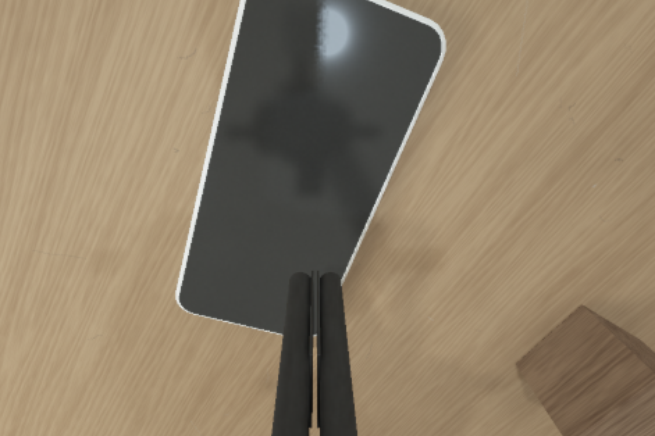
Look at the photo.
Prompt: How far must I translate sideways so my jaws align with the cube at (x=605, y=390)? A rough figure will do.
Response: 13 centimeters to the right

Prompt: The spot at (x=50, y=20) right of the gripper? (Y/N)
Response: N

Prompt: How far forward, along the gripper's axis, is the spot at (x=50, y=20) from the tips of the jaws? A rough figure will do.
Response: 6 centimeters

